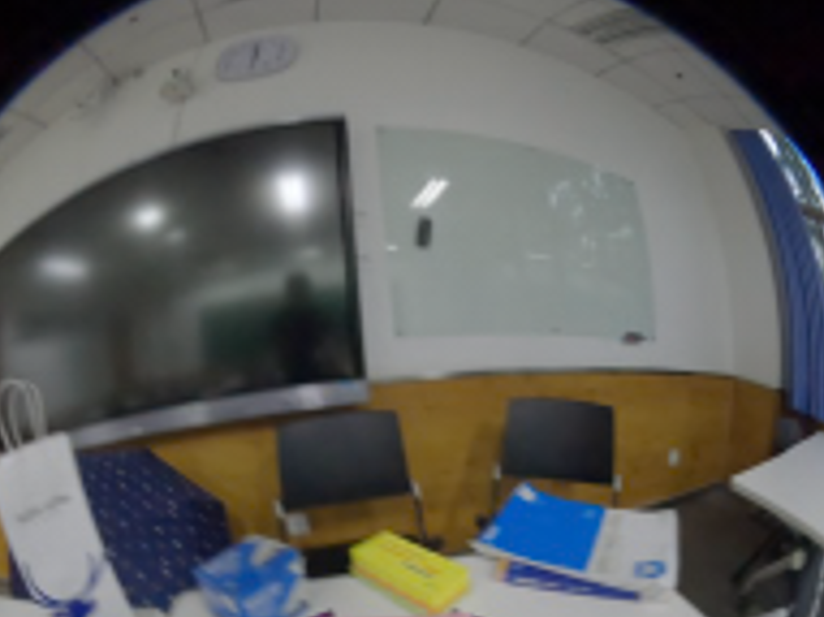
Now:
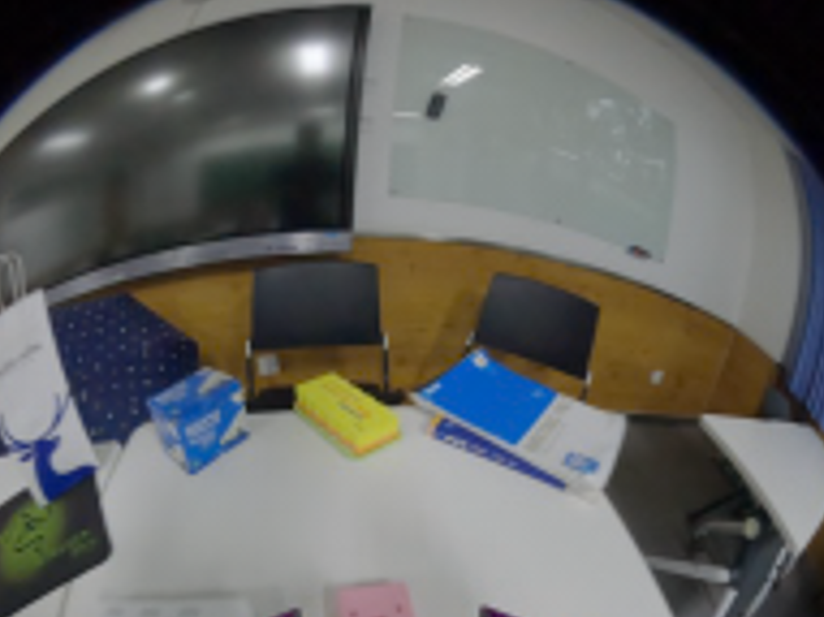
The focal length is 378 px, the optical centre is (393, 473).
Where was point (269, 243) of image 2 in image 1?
[284, 398]
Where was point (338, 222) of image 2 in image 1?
[351, 371]
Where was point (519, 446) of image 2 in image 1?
[589, 571]
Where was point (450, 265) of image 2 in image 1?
[464, 400]
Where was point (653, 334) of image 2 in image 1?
[662, 416]
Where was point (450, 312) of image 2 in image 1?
[471, 448]
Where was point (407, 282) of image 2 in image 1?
[426, 425]
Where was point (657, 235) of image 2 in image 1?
[644, 312]
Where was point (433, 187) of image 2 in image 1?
[435, 322]
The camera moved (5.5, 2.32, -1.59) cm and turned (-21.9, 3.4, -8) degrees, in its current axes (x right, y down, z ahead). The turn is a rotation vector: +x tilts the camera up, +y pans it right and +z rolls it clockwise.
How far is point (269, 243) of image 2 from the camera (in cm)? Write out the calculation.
Same point in image 1: (284, 398)
Lens distortion: too large to triangulate
Depth by eye ≈ 108.0 cm
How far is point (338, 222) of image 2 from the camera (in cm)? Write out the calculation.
Same point in image 1: (351, 371)
Lens distortion: too large to triangulate
Depth by eye ≈ 108.5 cm
